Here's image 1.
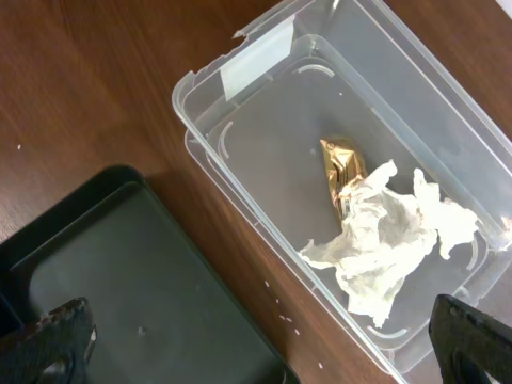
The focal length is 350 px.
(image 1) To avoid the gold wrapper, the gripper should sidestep left.
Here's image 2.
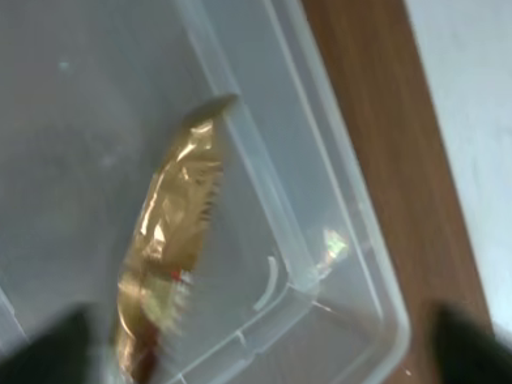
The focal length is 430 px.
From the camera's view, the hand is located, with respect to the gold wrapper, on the right.
